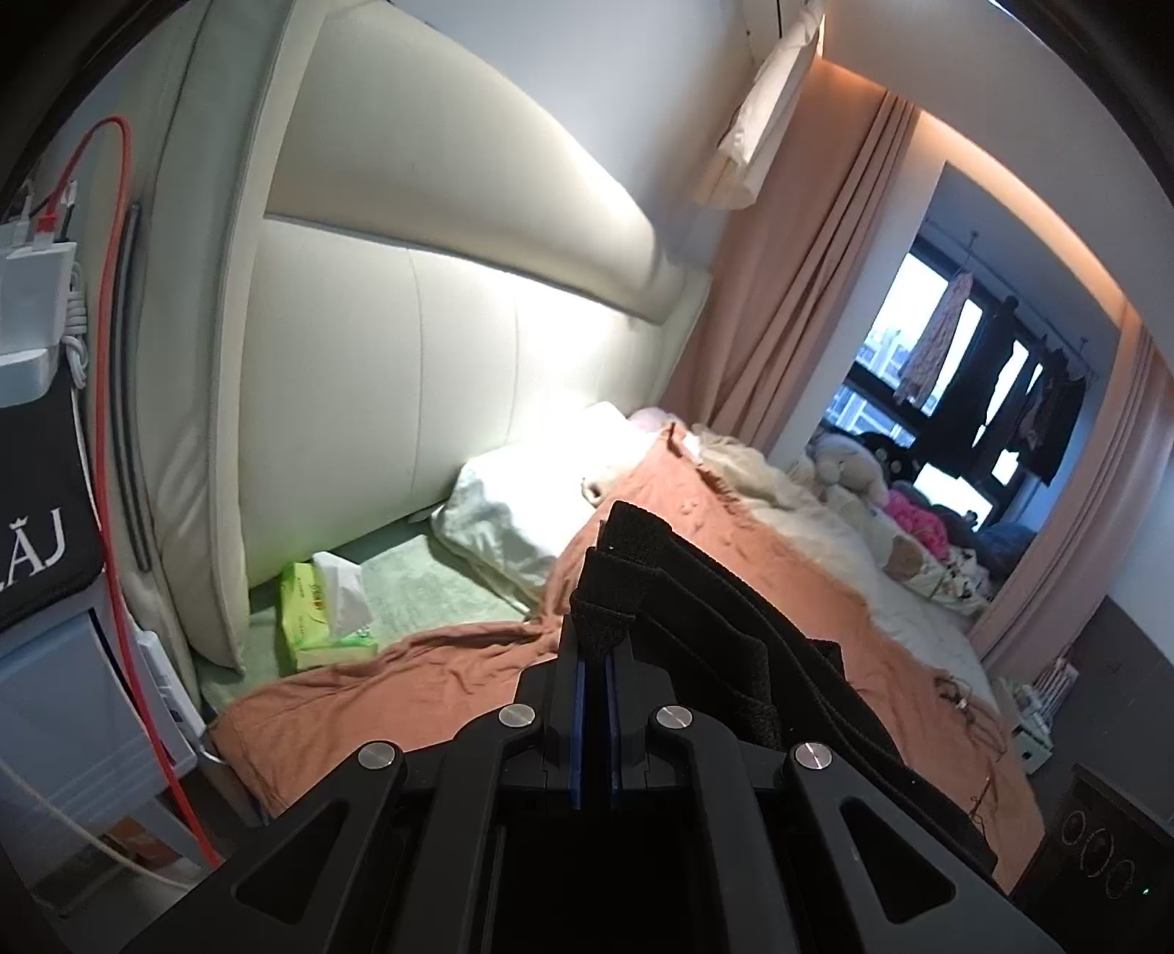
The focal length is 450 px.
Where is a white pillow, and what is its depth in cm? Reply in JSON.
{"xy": [515, 508], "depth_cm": 61.9}
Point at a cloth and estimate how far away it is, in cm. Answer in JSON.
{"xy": [923, 365], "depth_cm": 158.5}
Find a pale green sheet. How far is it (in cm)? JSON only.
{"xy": [417, 584], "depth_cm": 57.0}
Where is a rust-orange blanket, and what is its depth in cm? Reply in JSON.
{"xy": [287, 733], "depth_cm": 29.9}
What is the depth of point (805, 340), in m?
1.44
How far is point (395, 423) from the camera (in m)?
0.46
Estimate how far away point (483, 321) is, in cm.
55.2
